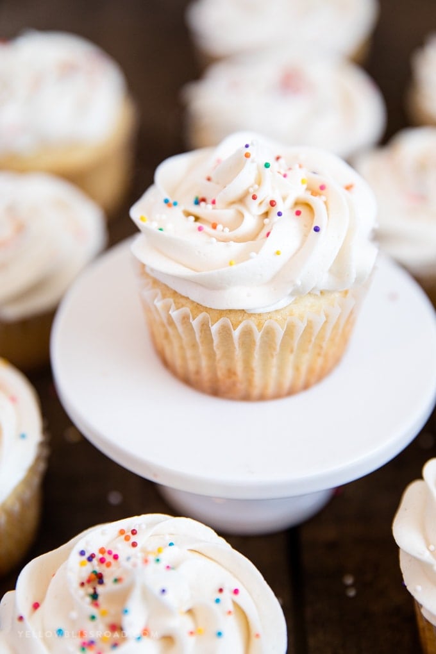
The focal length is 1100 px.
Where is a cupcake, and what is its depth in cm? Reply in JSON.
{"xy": [252, 264], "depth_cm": 27.4}
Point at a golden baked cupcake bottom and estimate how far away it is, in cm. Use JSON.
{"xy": [247, 342], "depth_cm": 28.8}
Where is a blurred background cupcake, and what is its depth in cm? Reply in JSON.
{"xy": [288, 100], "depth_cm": 44.4}
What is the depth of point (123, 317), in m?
0.33
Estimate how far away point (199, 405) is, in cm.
30.1
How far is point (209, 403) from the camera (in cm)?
30.2
